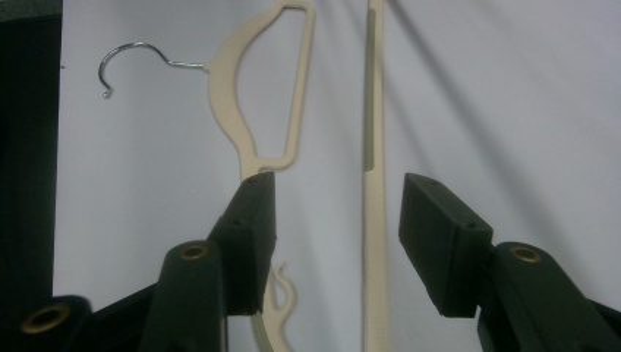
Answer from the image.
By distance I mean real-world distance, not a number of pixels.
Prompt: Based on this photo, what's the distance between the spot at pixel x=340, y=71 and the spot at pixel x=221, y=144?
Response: Roughly 10.5 centimeters.

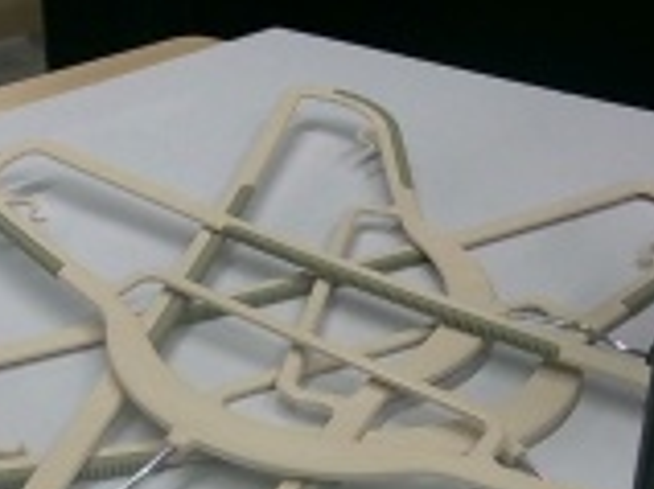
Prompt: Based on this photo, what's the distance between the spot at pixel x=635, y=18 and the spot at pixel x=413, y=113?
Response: Roughly 50.3 centimeters.

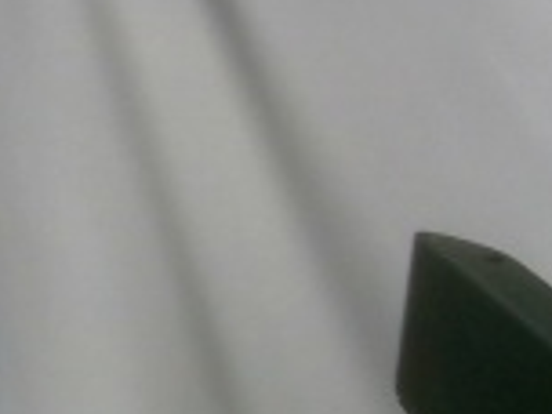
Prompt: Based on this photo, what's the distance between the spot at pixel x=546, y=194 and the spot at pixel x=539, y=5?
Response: Roughly 7.7 centimeters.

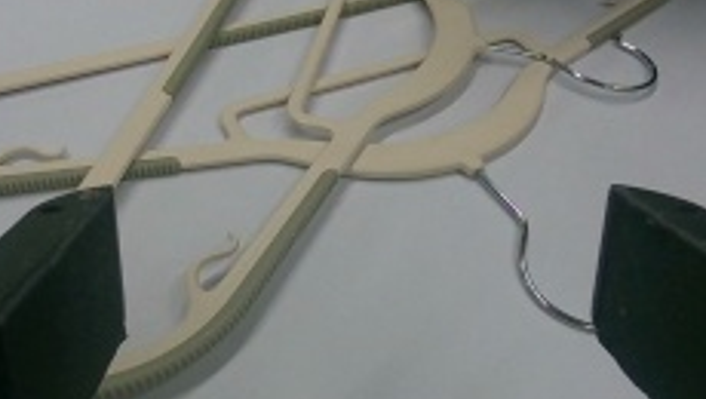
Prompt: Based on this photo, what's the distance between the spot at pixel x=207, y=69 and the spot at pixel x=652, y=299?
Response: Roughly 23.9 centimeters.

